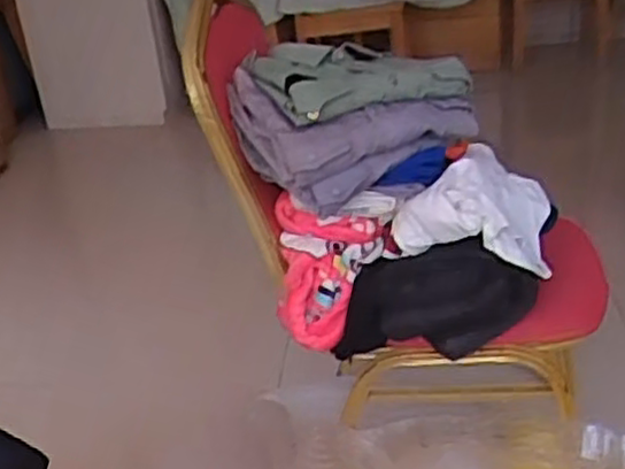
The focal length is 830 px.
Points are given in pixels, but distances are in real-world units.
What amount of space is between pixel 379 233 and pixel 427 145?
0.15 metres

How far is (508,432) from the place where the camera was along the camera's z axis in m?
1.29

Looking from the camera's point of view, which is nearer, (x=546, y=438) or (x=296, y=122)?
(x=296, y=122)

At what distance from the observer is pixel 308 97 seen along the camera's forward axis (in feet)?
3.58

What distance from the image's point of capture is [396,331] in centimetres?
125.7

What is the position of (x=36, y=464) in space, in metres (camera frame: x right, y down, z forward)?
(-0.242, 0.202, 0.724)

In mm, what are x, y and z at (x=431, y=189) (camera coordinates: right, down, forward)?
(165, -63, 1161)

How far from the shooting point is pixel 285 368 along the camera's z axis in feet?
5.74

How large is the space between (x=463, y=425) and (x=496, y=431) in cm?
5.1

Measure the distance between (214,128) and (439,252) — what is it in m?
0.36

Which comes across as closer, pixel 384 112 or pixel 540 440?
pixel 384 112

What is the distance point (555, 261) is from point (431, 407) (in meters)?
0.30

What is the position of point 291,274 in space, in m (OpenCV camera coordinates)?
(-0.032, 0.059, 1.249)

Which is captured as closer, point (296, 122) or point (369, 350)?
point (296, 122)

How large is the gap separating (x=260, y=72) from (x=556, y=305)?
544mm

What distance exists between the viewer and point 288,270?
1.24 meters

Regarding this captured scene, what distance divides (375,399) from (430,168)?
0.38 meters

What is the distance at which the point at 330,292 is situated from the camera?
1246 millimetres

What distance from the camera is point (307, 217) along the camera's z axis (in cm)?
124.1

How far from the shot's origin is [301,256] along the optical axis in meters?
1.24

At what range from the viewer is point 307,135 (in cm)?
107.9
